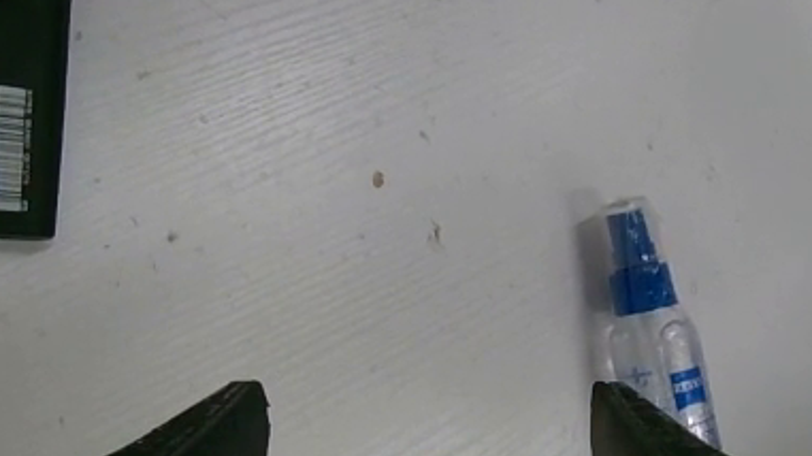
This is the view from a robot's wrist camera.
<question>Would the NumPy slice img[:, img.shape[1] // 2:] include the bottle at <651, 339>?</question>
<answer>Yes.</answer>
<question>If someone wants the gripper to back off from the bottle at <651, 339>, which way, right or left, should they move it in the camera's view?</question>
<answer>Left.</answer>
